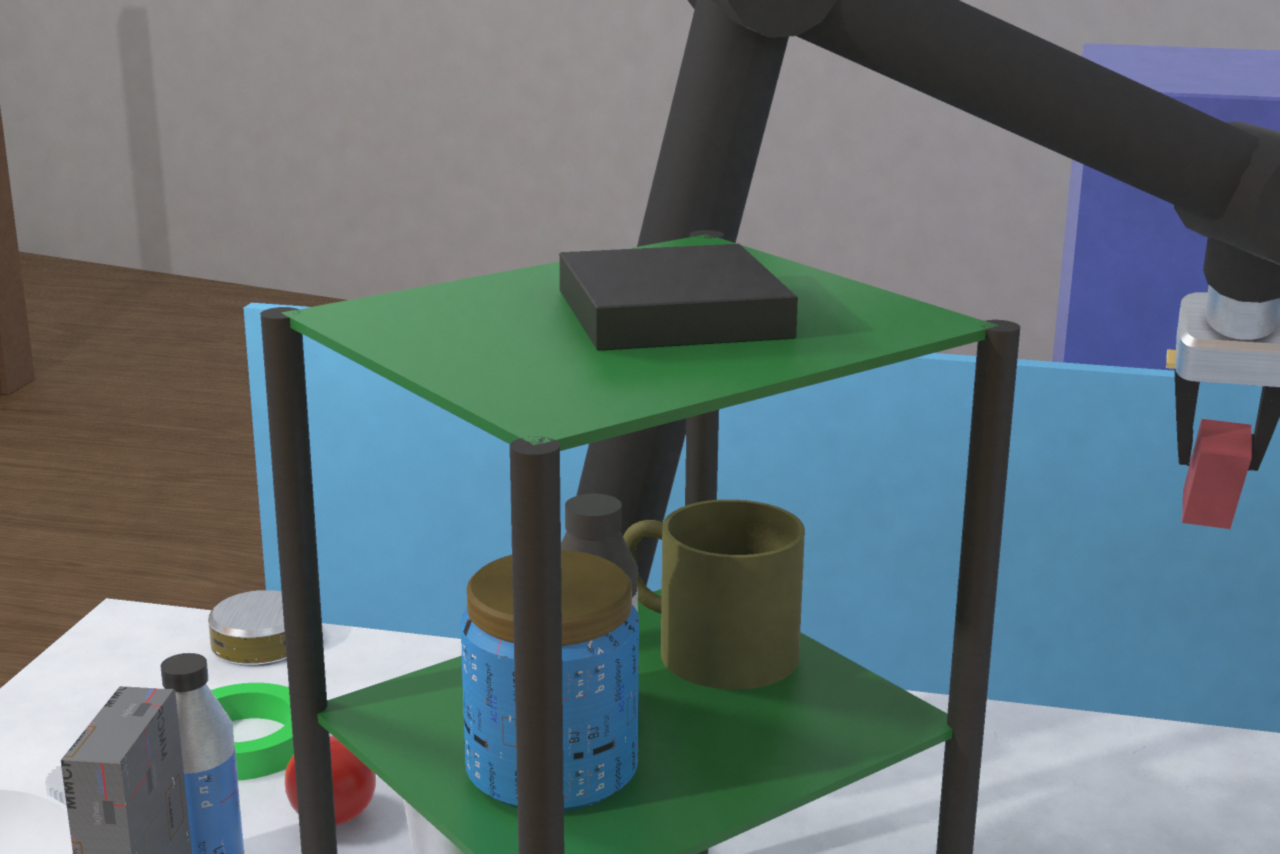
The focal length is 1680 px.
How far away does the block seen at (1216, 473) sit from the point where this was shot? Use a full sentence.
Relative to the camera, the block seen at (1216, 473) sits at a depth of 1.28 meters.
Can you measure the can seen at (249, 629) to the block seen at (1216, 473)? Use a full sentence.
The segment joining the can seen at (249, 629) and the block seen at (1216, 473) has a length of 0.80 meters.
So is the mug seen at (727, 596) further from the camera than 0.6 meters, would you say?
yes
Distance between point (56, 771) and the mug seen at (727, 596) please
Use a full sentence.
Point (56, 771) and the mug seen at (727, 596) sit about 0.61 meters from each other.
